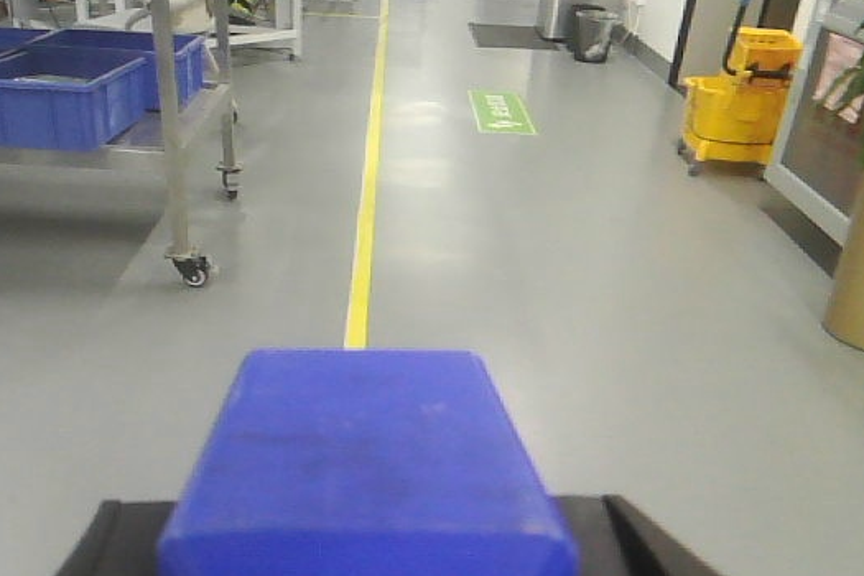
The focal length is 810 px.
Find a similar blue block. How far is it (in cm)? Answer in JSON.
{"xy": [362, 432], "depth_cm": 9.8}
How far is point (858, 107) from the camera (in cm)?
235.5
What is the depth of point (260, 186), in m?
2.97
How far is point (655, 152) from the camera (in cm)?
345.4
